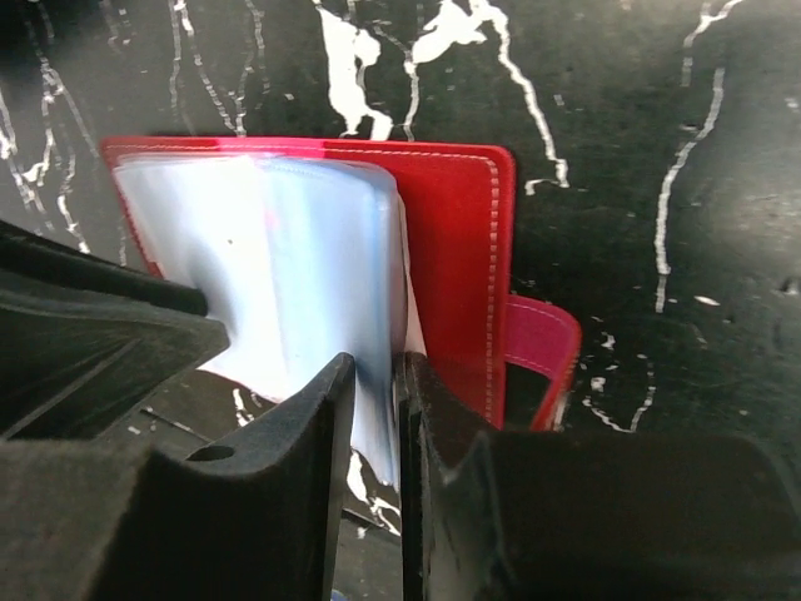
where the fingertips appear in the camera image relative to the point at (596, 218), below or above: below
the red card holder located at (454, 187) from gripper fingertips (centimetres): 5.6
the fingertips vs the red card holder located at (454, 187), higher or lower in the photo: lower
